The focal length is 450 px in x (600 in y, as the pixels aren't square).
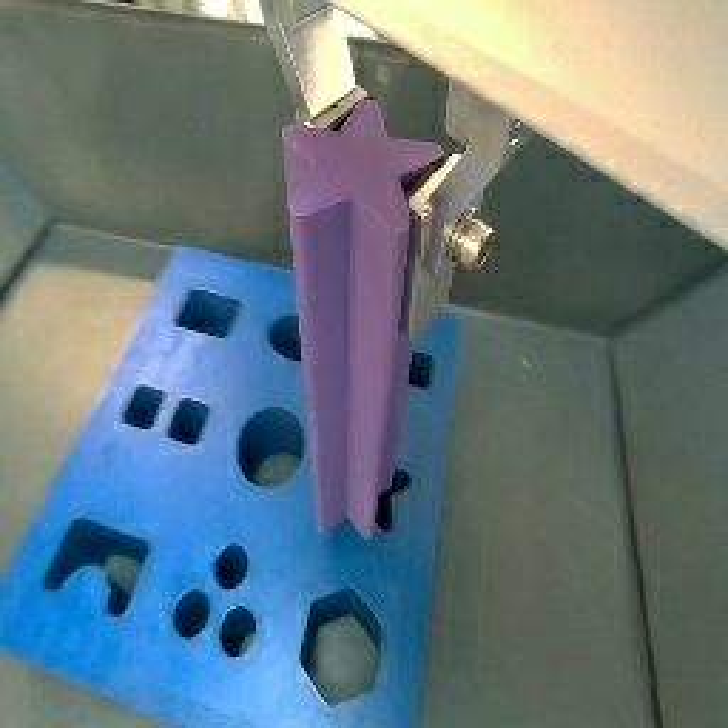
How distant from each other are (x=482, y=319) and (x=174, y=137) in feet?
0.926

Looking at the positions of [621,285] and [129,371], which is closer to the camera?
[129,371]

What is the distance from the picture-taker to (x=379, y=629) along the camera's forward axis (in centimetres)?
24.1

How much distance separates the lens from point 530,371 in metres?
0.368

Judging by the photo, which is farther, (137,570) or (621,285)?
(621,285)

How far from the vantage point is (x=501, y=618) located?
11.12 inches

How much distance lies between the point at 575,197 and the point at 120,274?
0.388 meters

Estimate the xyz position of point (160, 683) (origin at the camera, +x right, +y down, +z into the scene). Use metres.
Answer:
(-0.098, 0.120, 0.220)

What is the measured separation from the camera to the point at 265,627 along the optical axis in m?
0.233

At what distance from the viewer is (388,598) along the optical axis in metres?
0.240

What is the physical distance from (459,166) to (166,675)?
0.742ft

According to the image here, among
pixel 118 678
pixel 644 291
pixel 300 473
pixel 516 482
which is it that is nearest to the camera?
pixel 118 678

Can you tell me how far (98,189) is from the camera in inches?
15.94

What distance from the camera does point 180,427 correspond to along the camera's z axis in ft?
0.973

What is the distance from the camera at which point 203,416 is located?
0.976 feet

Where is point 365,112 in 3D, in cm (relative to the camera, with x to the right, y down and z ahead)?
(0.3, -5.7, 13.3)

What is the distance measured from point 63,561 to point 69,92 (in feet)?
0.903

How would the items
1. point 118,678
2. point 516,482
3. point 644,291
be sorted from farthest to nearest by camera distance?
point 644,291, point 516,482, point 118,678

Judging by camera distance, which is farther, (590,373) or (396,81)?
(590,373)

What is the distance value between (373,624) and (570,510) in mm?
162

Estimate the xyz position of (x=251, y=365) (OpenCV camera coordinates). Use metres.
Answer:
(-0.072, 0.001, 0.307)

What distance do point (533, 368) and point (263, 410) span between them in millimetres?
224

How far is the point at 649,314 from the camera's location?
0.354 metres
